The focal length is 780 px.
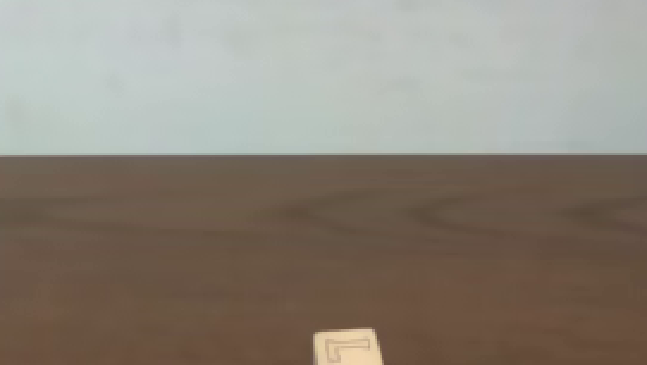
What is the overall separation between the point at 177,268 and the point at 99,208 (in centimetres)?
11.0

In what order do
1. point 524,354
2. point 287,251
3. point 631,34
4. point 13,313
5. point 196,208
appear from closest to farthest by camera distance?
point 524,354, point 13,313, point 287,251, point 196,208, point 631,34

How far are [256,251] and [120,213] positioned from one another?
0.376ft

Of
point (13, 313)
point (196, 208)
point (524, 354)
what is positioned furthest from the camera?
point (196, 208)

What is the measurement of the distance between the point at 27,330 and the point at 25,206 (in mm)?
161

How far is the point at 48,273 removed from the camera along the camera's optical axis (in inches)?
18.53

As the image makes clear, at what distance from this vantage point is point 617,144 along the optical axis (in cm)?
64.4

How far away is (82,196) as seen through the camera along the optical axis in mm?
568

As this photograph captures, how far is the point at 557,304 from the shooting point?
433 mm

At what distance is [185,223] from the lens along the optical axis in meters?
0.526

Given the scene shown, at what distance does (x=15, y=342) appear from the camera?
16.03 inches

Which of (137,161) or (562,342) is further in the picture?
(137,161)

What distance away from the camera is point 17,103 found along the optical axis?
0.643 metres

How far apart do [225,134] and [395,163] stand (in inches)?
5.66

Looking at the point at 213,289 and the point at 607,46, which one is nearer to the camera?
the point at 213,289

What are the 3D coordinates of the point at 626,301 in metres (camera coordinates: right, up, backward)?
(0.171, -0.068, -0.434)

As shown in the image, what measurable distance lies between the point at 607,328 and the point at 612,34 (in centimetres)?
28.4

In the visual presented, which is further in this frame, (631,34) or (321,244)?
(631,34)

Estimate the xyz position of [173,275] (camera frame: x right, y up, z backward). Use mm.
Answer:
(-92, -57, -468)

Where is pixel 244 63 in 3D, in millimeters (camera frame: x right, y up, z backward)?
(-63, 93, -627)

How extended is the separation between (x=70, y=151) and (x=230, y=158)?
143mm

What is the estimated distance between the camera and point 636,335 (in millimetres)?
406

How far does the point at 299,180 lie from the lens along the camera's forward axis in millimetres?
588
